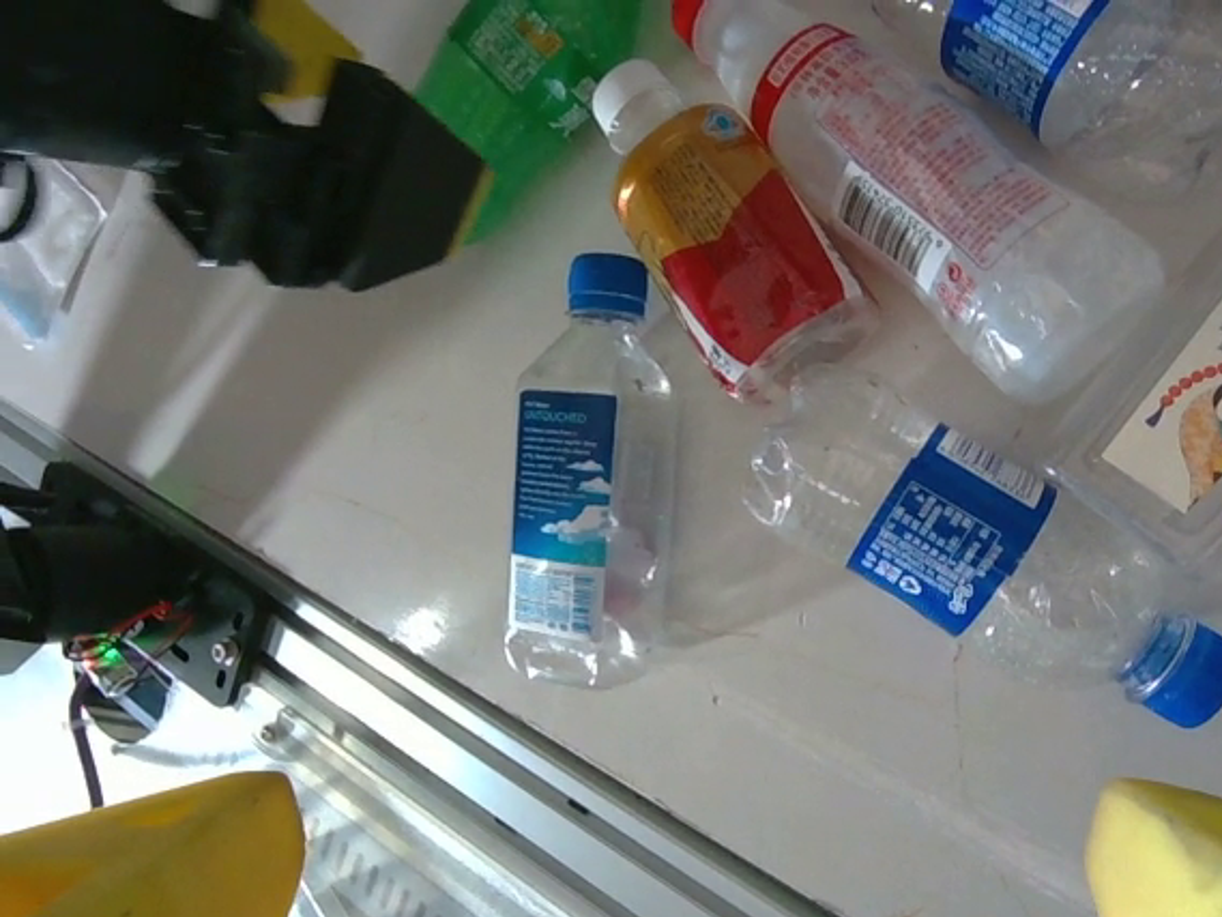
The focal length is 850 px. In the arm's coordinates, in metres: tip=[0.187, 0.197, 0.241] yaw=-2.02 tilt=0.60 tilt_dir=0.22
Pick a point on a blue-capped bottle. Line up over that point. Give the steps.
Blue-capped bottle: pixel (598, 406)
Spot straight below the gripper: (922, 621)
Error right in the picture ≈ -0.112 m
Error up in the picture ≈ 0.070 m
Picture right, in the arm's axes = (cos(yaw), sin(yaw)) = (cos(-2.02), sin(-2.02)) = (-0.434, -0.901)
Picture up, in the arm's axes = (-sin(yaw), cos(yaw)) = (0.901, -0.434)
Move = error right * picture right + error up * picture up = -0.112 * (-0.434, -0.901) + 0.070 * (0.901, -0.434) = (0.112, 0.071) m
Target = tip + move = (0.187, 0.197) + (0.112, 0.071) = (0.299, 0.268) m
Length of the move = sqrt(0.112^2 + 0.071^2) = 0.133 m
Already lined up (within 0.02 m)? 0.133 >= 0.02, so no
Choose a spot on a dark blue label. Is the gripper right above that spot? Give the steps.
Dark blue label: pixel (961, 516)
Spot straight below the gripper: (922, 621)
Error right in the picture ≈ 0.012 m
Error up in the picture ≈ 0.032 m
Picture right, in the arm's axes = (cos(yaw), sin(yaw)) = (cos(-2.02), sin(-2.02)) = (-0.434, -0.901)
Picture up, in the arm's axes = (-sin(yaw), cos(yaw)) = (0.901, -0.434)
Move = error right * picture right + error up * picture up = 0.012 * (-0.434, -0.901) + 0.032 * (0.901, -0.434) = (0.024, -0.025) m
Target = tip + move = (0.187, 0.197) + (0.024, -0.025) = (0.211, 0.172) m
Length of the move = sqrt(0.024^2 + (-0.025)^2) = 0.035 m
Lined up (within 0.02 m)? 0.035 >= 0.02, so no
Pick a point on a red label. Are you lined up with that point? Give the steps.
Red label: pixel (804, 48)
Spot straight below the gripper: (922, 621)
Error right in the picture ≈ -0.039 m
Error up in the picture ≈ 0.187 m
Picture right, in the arm's axes = (cos(yaw), sin(yaw)) = (cos(-2.02), sin(-2.02)) = (-0.434, -0.901)
Picture up, in the arm's axes = (-sin(yaw), cos(yaw)) = (0.901, -0.434)
Move = error right * picture right + error up * picture up = -0.039 * (-0.434, -0.901) + 0.187 * (0.901, -0.434) = (0.185, -0.046) m
Target = tip + move = (0.187, 0.197) + (0.185, -0.046) = (0.372, 0.151) m
Length of the move = sqrt(0.185^2 + (-0.046)^2) = 0.191 m
Lined up (within 0.02 m)? 0.191 >= 0.02, so no
